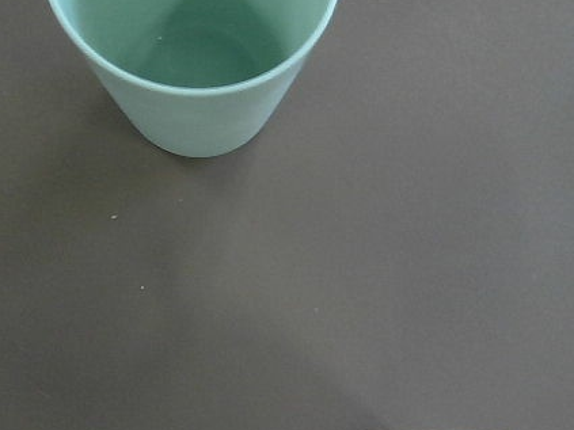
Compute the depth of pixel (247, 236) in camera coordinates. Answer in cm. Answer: 22.9 cm
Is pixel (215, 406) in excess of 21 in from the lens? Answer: No
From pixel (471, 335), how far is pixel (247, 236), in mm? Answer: 88 mm
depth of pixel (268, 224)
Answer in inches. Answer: 9.1 in
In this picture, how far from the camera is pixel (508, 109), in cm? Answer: 25.3 cm
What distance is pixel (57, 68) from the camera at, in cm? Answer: 23.5 cm
